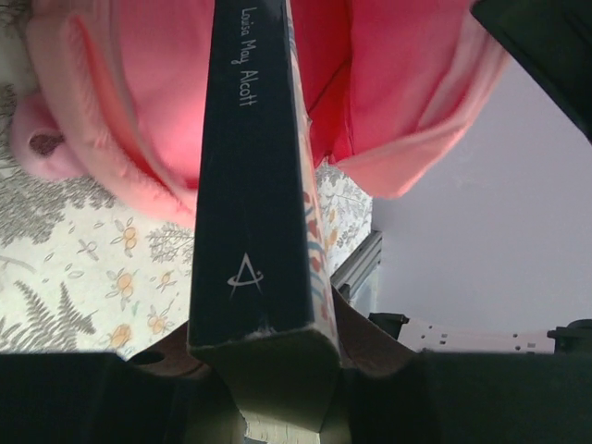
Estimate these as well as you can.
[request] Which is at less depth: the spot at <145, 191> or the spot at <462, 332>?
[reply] spot at <145, 191>
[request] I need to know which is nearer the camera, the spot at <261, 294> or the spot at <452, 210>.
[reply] spot at <261, 294>
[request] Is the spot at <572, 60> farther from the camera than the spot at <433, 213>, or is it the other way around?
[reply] spot at <433, 213>
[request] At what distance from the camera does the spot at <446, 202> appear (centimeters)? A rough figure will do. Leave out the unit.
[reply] 82
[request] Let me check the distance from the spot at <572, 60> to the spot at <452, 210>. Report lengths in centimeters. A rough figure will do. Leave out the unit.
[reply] 68
